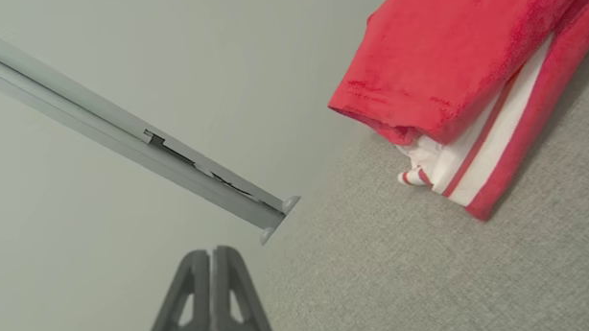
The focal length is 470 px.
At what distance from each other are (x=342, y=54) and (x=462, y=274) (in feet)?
1.84

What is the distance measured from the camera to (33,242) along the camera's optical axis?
2.493 feet

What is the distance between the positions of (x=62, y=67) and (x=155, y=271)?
383 mm

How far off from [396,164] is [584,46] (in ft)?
0.41

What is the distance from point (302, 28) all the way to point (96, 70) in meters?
0.31

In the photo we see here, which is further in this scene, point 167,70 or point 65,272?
point 65,272

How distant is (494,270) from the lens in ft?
0.72

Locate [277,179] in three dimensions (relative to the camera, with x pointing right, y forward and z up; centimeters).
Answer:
(-3.0, 80.9, -2.4)

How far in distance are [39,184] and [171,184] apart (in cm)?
21.9

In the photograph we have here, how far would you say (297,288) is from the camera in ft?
1.14

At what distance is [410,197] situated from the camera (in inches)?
11.76

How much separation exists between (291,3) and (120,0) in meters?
0.24

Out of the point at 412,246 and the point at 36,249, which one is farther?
the point at 36,249

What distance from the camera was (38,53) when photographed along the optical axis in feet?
2.18

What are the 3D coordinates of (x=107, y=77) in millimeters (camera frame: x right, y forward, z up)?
(-280, 697, 135)

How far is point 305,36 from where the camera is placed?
28.83 inches

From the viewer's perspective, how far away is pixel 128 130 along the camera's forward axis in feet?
2.41

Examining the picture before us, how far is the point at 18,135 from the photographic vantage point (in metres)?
0.69

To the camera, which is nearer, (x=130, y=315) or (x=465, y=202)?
(x=465, y=202)

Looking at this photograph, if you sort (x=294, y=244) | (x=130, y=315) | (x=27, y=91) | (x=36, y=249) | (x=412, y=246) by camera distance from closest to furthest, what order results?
(x=412, y=246), (x=294, y=244), (x=27, y=91), (x=36, y=249), (x=130, y=315)

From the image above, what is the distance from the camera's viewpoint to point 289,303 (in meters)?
0.34

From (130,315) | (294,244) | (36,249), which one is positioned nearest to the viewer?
(294,244)

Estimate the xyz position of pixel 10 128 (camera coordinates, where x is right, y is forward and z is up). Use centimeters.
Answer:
(-44.3, 69.0, 6.3)
